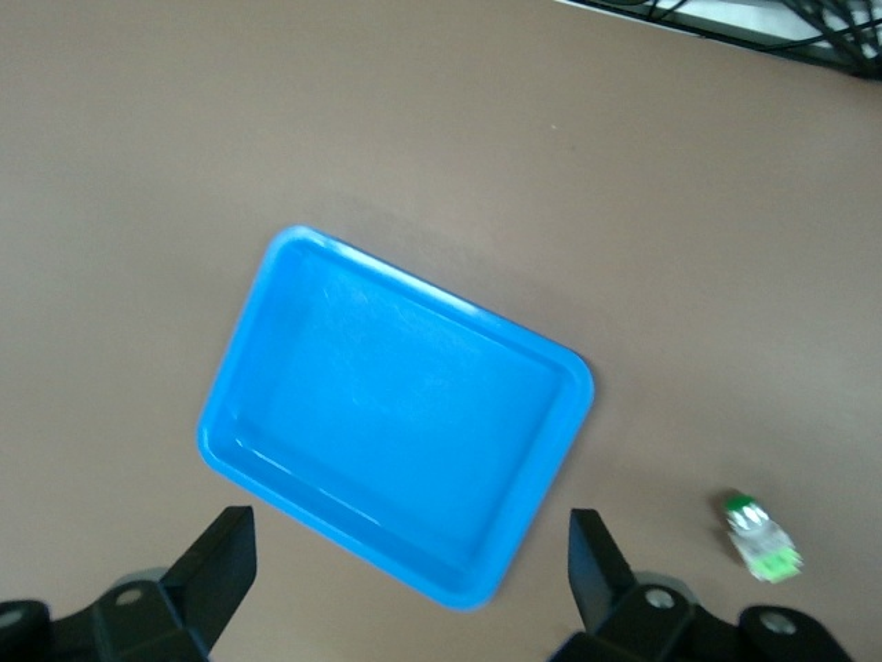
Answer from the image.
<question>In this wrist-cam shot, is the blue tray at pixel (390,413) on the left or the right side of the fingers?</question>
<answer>left</answer>
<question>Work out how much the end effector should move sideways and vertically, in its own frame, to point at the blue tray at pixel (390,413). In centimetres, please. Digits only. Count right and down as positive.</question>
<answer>-4.4, 4.4</answer>
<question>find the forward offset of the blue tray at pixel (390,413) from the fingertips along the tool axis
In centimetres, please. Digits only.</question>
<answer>35.8</answer>
